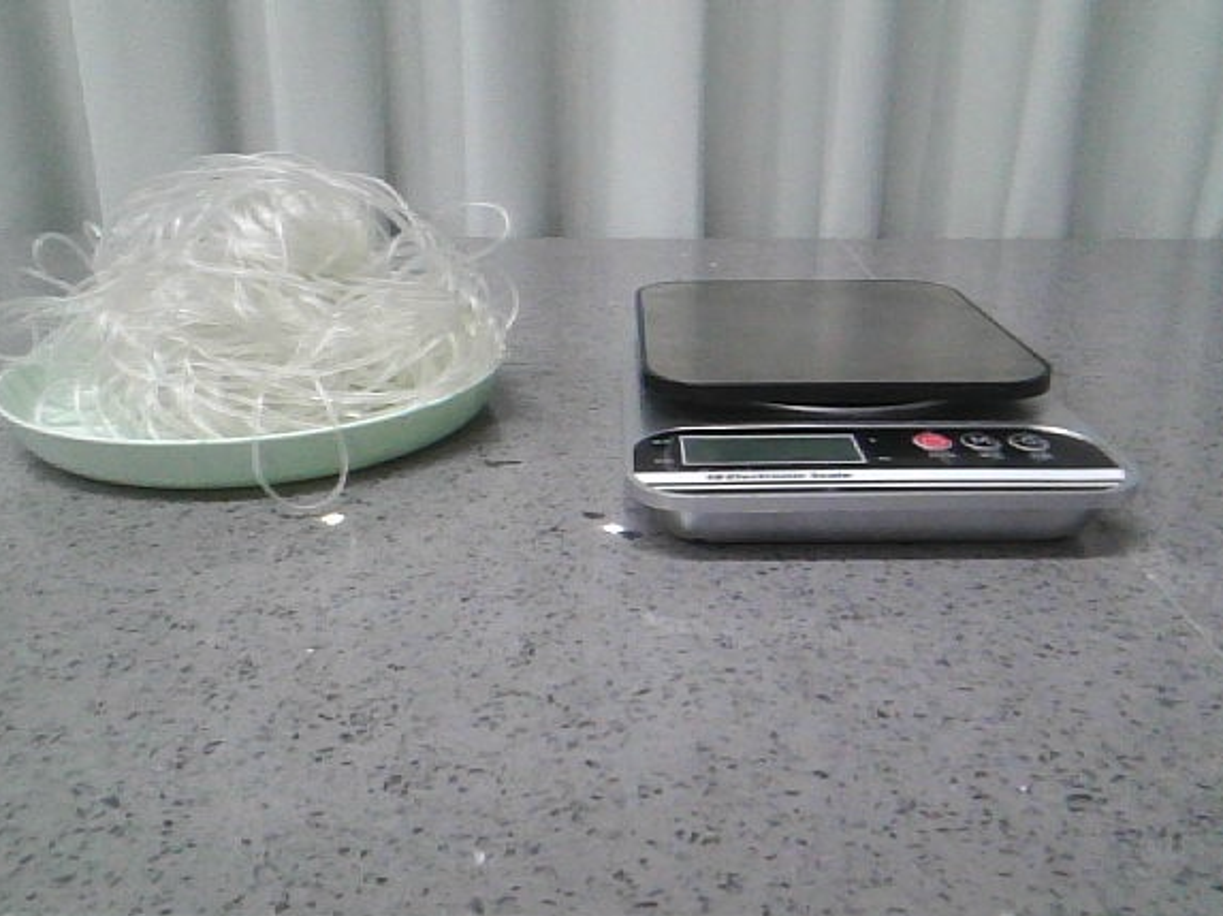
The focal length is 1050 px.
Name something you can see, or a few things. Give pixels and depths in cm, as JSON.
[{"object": "white translucent vermicelli bundle", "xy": [284, 304], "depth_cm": 35.3}, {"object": "white pleated curtain", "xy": [588, 120], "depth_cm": 80.6}, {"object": "silver black kitchen scale", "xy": [795, 411], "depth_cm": 34.7}, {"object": "pale green round plate", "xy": [212, 421], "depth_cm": 34.4}]
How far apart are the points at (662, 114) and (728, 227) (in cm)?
12.6
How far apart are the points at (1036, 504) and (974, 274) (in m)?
0.595
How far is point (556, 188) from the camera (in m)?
0.817
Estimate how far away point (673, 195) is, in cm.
75.2
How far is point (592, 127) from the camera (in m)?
0.801
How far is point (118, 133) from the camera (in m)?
0.738
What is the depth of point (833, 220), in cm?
76.1
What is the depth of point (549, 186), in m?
0.807
